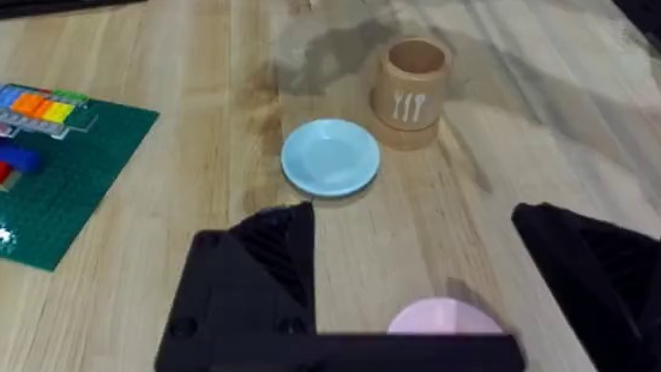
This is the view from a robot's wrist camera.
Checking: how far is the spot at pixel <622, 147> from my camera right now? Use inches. 14.7 in
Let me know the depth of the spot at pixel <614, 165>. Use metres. 0.361 m
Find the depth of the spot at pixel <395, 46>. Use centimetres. 36.3 cm
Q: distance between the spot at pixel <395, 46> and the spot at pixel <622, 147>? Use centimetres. 20.7 cm
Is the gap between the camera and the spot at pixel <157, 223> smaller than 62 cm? Yes
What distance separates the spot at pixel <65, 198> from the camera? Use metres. 0.336 m
